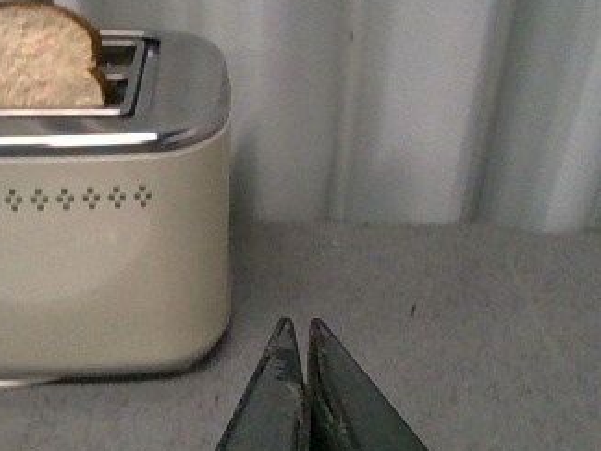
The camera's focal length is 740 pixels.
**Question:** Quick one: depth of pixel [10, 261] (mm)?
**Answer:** 387 millimeters.

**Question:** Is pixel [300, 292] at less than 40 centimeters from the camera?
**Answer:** No.

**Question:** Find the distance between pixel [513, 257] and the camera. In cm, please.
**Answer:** 60.3 centimeters.

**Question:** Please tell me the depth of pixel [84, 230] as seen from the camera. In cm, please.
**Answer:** 38.0 centimeters.

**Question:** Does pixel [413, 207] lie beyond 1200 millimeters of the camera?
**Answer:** No.

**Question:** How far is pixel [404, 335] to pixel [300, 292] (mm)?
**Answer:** 80 millimeters.

